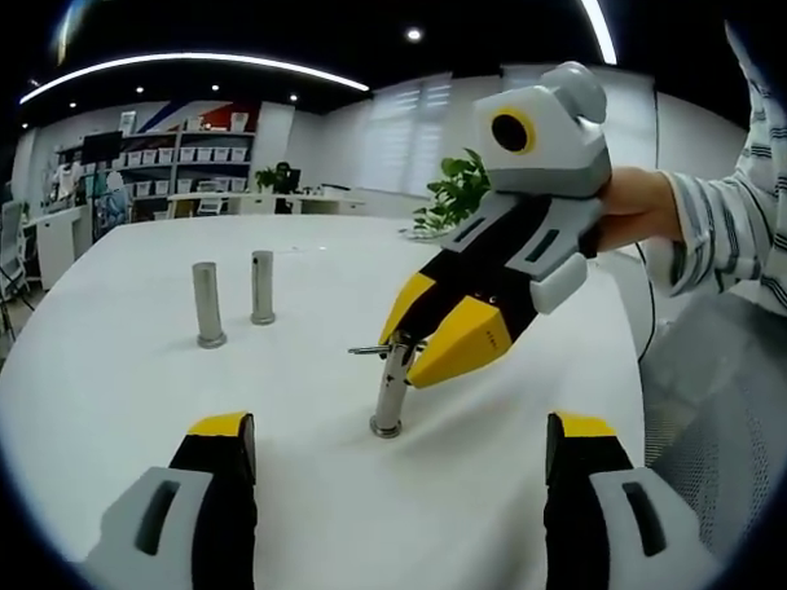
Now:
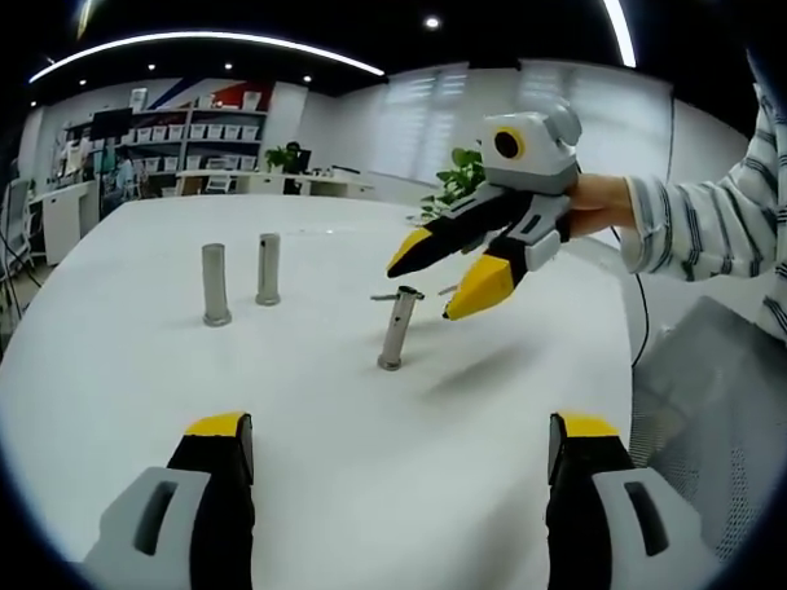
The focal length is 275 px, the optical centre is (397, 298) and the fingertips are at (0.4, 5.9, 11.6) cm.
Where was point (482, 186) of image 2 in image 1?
[487, 198]
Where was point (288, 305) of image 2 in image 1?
[283, 324]
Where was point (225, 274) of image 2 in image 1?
[217, 293]
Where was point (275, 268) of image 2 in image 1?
[268, 286]
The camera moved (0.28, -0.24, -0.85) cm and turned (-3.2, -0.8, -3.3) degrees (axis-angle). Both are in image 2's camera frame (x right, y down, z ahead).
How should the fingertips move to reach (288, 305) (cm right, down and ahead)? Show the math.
Same point in image 1: (283, 324)
Lens distortion: small
Corrected for the turn = (283, 324) rotated by (3.2, 0.8, 3.3) degrees = (287, 302)
Shift in y = 302 - 305 = -3 px, too small to triangulate
Estimated depth ≈ 25.0 cm
Right of the camera ≈ -10.5 cm
Down from the camera ≈ 0.7 cm
Offset = (right, down, depth) - fingertips = (-10.5, 0.7, 25.0) - (0.4, 5.9, 11.6) = (-10.9, -5.2, 13.4) cm
Between the fingers? no
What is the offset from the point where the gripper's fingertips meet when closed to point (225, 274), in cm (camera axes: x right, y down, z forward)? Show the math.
Same point in image 1: (217, 293)
Lens distortion: too large to triangulate
Estimated depth ≈ 19.2 cm
Right of the camera ≈ -14.0 cm
Down from the camera ≈ -2.0 cm
Offset = (right, down, depth) - fingertips = (-14.0, -2.0, 19.2) - (0.4, 5.9, 11.6) = (-14.4, -7.9, 7.6) cm
Between the fingers? no
